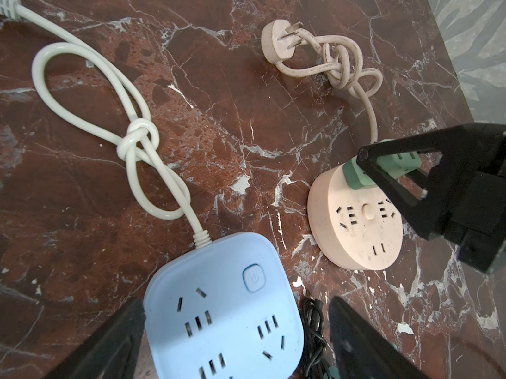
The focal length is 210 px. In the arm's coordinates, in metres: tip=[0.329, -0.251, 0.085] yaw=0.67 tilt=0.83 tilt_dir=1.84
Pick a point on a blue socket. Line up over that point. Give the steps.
Blue socket: pixel (218, 289)
Spot straight below the gripper: (206, 294)
Gap right in the picture ≈ 0.007 m
Gap up in the picture ≈ 0.003 m
Picture right, in the arm's axes = (cos(yaw), sin(yaw)) = (cos(0.67), sin(0.67)) = (0.784, 0.621)
Picture up, in the arm's axes = (-sin(yaw), cos(yaw)) = (-0.621, 0.784)
Move = gap right × picture right + gap up × picture up = 0.007 × (0.784, 0.621) + 0.003 × (-0.621, 0.784) = (0.004, 0.007) m
Goal = tip + move = (0.329, -0.251) + (0.004, 0.007) = (0.333, -0.244) m
Distance to move = √(0.004² + 0.007²) = 0.008 m
Lined up already (within 0.02 m)? 0.008 < 0.02, so yes
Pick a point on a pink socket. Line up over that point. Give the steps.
Pink socket: pixel (358, 229)
Spot straight below the gripper: (206, 294)
Gap right in the picture ≈ 0.146 m
Gap up in the picture ≈ 0.043 m
Picture right, in the arm's axes = (cos(yaw), sin(yaw)) = (cos(0.67), sin(0.67)) = (0.784, 0.621)
Picture up, in the arm's axes = (-sin(yaw), cos(yaw)) = (-0.621, 0.784)
Move = gap right × picture right + gap up × picture up = 0.146 × (0.784, 0.621) + 0.043 × (-0.621, 0.784) = (0.088, 0.124) m
Goal = tip + move = (0.329, -0.251) + (0.088, 0.124) = (0.417, -0.127) m
Distance to move = √(0.088² + 0.124²) = 0.152 m
Lined up already (within 0.02 m)? 0.152 ≥ 0.02, so no
